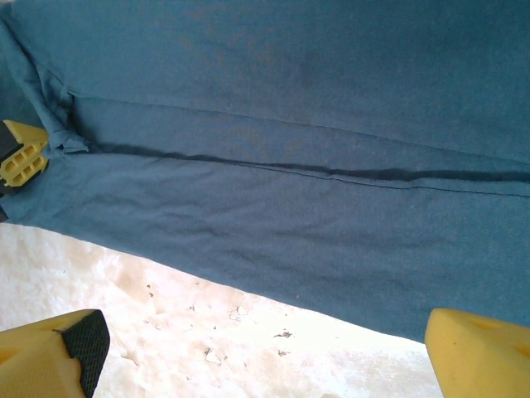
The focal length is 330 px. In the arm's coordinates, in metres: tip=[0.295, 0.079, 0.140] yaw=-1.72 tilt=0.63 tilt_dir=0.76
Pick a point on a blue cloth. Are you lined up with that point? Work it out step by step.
Blue cloth: pixel (319, 155)
Where the gripper would land if lowered vertically: (367, 243)
Offset right in the image ~ -0.033 m
Offset up in the image ~ 0.057 m
Image right, in the arm's axes = (cos(yaw), sin(yaw)) = (cos(-1.72), sin(-1.72)) = (-0.149, -0.989)
Image up, in the arm's axes = (-sin(yaw), cos(yaw)) = (0.989, -0.149)
Move = offset right * image right + offset up * image up = -0.033 * (-0.149, -0.989) + 0.057 * (0.989, -0.149) = (0.061, 0.024) m
Target = tip + move = (0.295, 0.079) + (0.061, 0.024) = (0.356, 0.103) m
Distance to move = sqrt(0.061**2 + 0.024**2) = 0.066 m
Lined up (within 0.02 m)? 0.066 >= 0.02, so no
